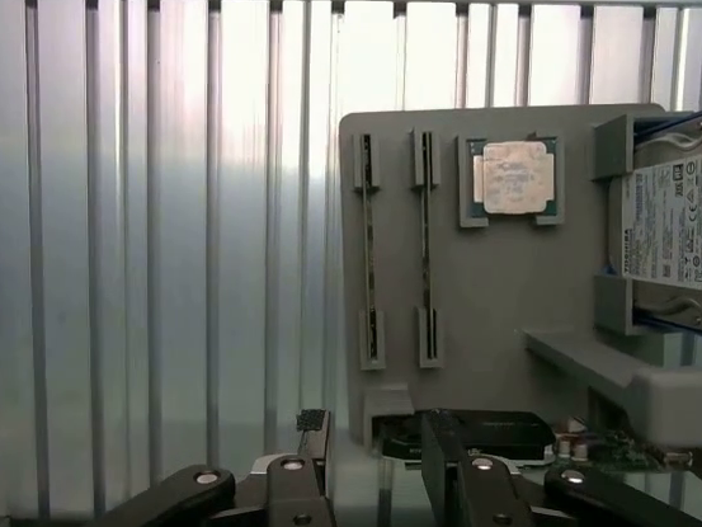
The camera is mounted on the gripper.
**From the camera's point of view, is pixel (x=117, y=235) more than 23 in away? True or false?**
False.

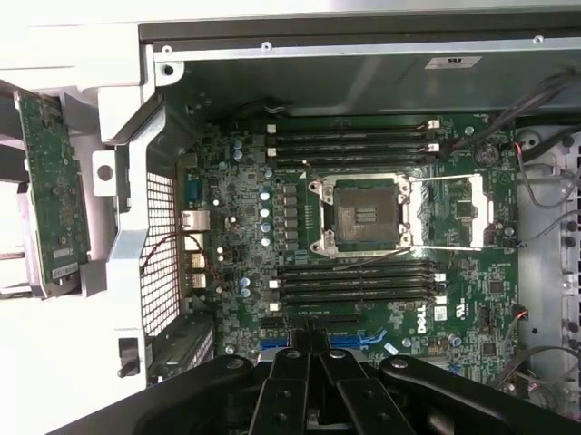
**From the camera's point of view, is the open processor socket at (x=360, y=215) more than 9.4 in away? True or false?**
True.

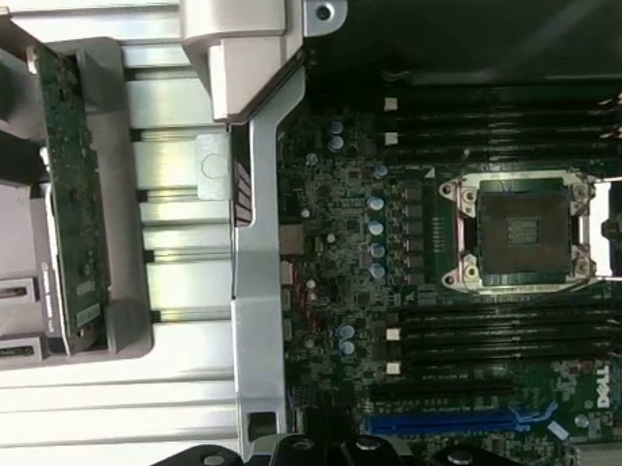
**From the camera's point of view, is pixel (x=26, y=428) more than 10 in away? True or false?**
True.

